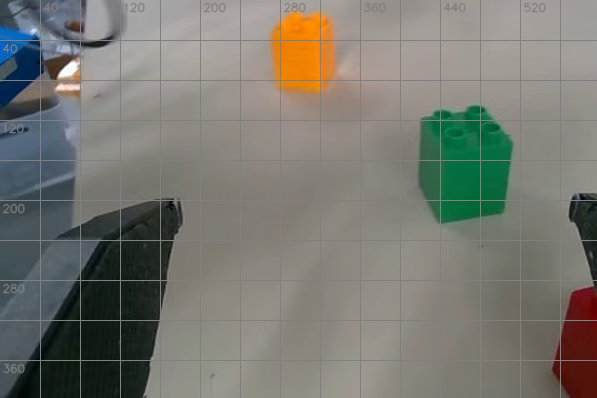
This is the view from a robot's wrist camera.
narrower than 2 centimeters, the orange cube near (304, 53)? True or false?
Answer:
false
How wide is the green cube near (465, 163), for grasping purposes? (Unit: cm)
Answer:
roughly 4.2 centimeters
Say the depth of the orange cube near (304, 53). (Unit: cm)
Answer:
roughly 35.6 centimeters
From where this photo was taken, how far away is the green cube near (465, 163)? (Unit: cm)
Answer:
roughly 24.3 centimeters
